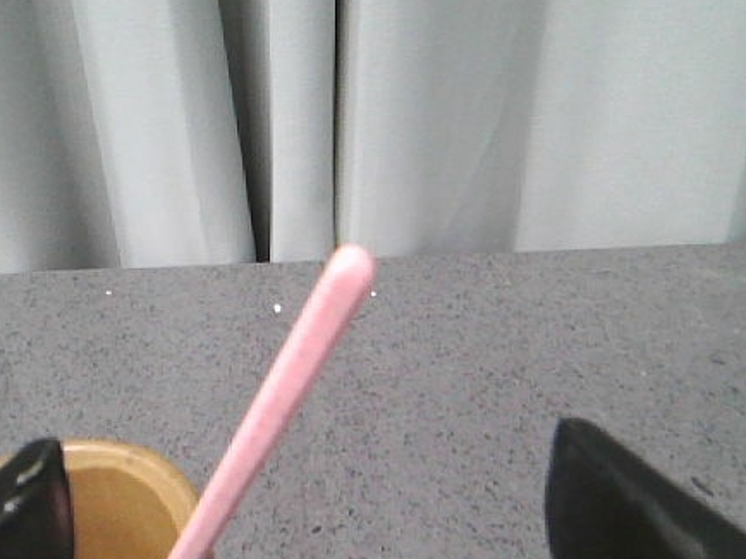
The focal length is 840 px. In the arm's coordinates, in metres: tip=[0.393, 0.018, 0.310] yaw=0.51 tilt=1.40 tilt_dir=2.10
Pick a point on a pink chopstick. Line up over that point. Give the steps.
Pink chopstick: at (258, 446)
Where the gripper would land: below the picture
Error right in the picture ≈ -0.015 m
Error up in the picture ≈ 0.036 m
Picture right, in the arm's axes = (cos(yaw), sin(yaw)) = (cos(0.51), sin(0.51)) = (0.873, 0.488)
Picture up, in the arm's axes = (-sin(yaw), cos(yaw)) = (-0.488, 0.873)
Move = error right × picture right + error up × picture up = -0.015 × (0.873, 0.488) + 0.036 × (-0.488, 0.873) = (-0.031, 0.024) m
Goal = tip + move = (0.393, 0.018) + (-0.031, 0.024) = (0.362, 0.042) m
Distance to move = √((-0.031)² + 0.024²) = 0.039 m
Lined up already (within 0.02 m)? 0.039 ≥ 0.02, so no
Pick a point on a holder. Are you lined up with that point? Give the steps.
Holder: at (129, 556)
Where the gripper would land: below the picture
Error right in the picture ≈ -0.067 m
Error up in the picture ≈ 0.080 m
Picture right, in the arm's axes = (cos(yaw), sin(yaw)) = (cos(0.51), sin(0.51)) = (0.873, 0.488)
Picture up, in the arm's axes = (-sin(yaw), cos(yaw)) = (-0.488, 0.873)
Move = error right × picture right + error up × picture up = -0.067 × (0.873, 0.488) + 0.080 × (-0.488, 0.873) = (-0.098, 0.037) m
Goal = tip + move = (0.393, 0.018) + (-0.098, 0.037) = (0.295, 0.055) m
Distance to move = √((-0.098)² + 0.037²) = 0.105 m
Lined up (within 0.02 m)? 0.105 ≥ 0.02, so no
